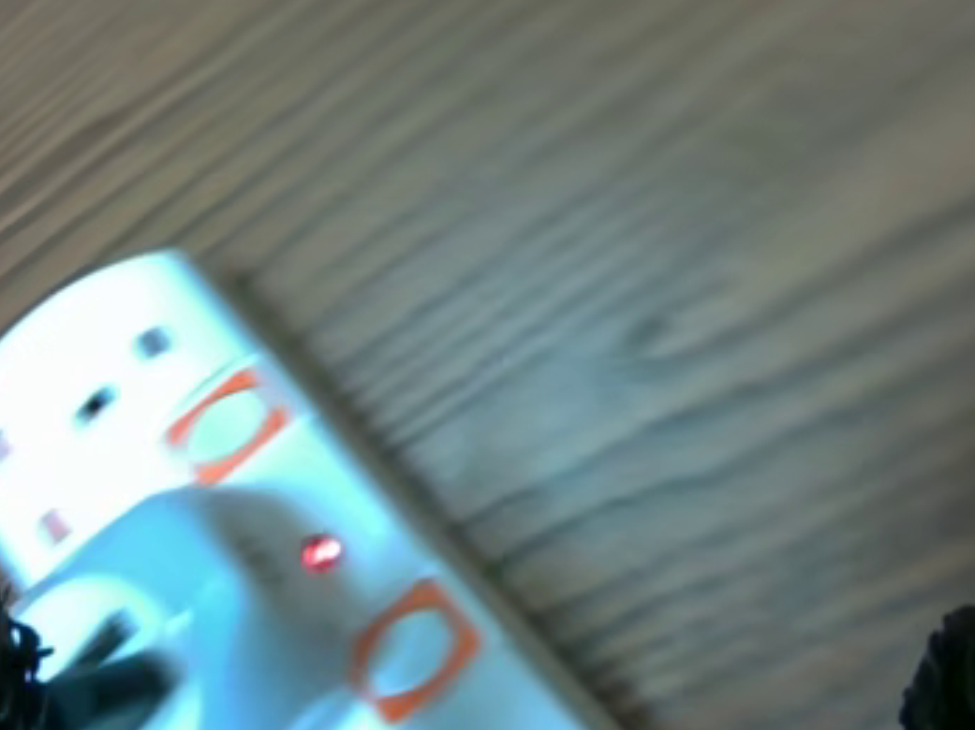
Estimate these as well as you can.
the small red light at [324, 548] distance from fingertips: 8 centimeters.
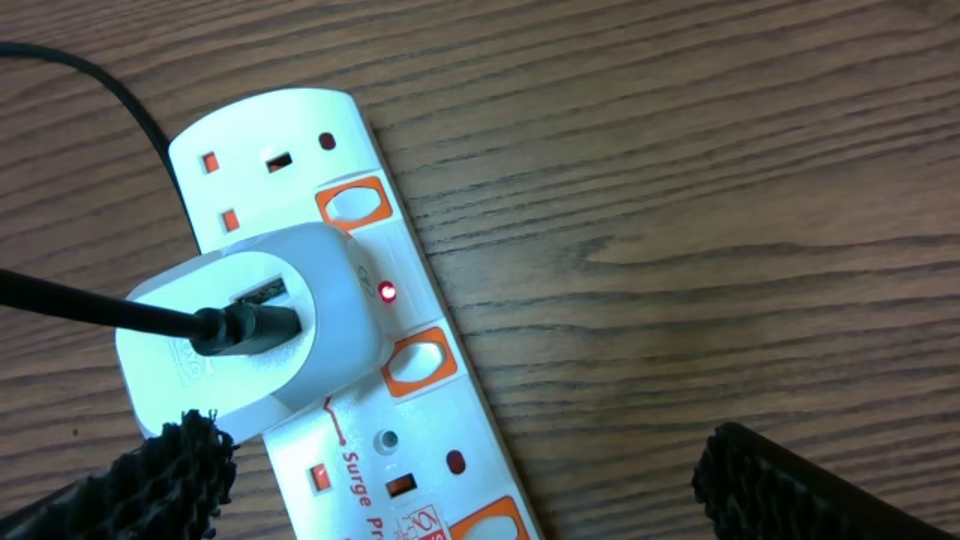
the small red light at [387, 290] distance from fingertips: 7 centimeters.
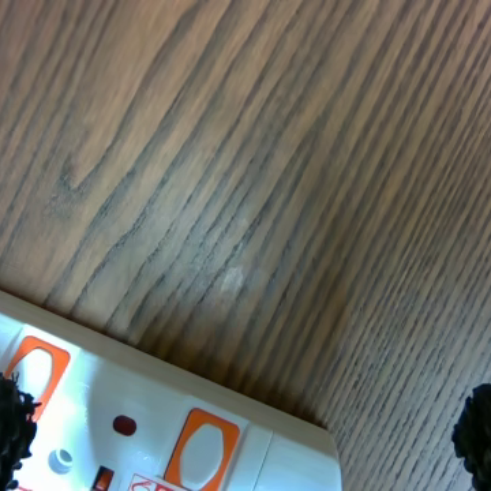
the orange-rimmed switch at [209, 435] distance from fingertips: 4 centimeters.
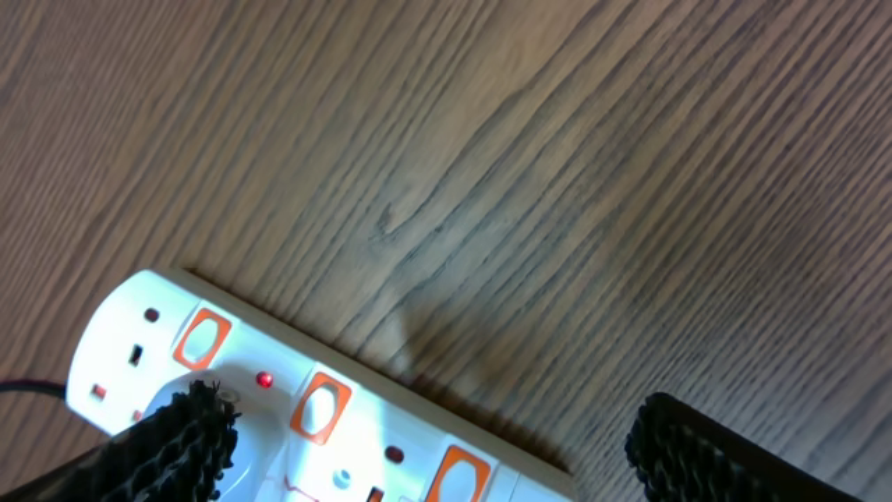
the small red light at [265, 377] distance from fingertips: 10 centimeters.
